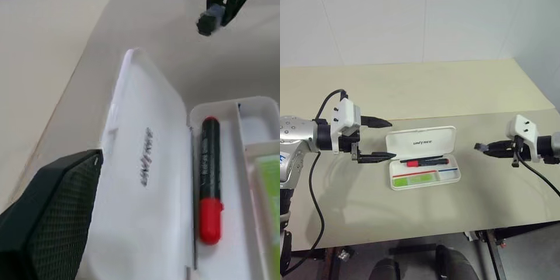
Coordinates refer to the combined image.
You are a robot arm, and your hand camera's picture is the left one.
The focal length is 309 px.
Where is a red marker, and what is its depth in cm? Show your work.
Pixel: (209, 177)
Opposite edges: (198, 181), (219, 181)
Span in pixels = 219 - 198 = 21 px
Real span ≈ 1.6 cm
Depth = focal length · real span / span in pixels = 309 · 1.6 / 21 = 23.5 cm
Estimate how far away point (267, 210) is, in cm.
22.7
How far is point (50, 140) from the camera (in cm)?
33.1
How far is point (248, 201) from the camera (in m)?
0.236
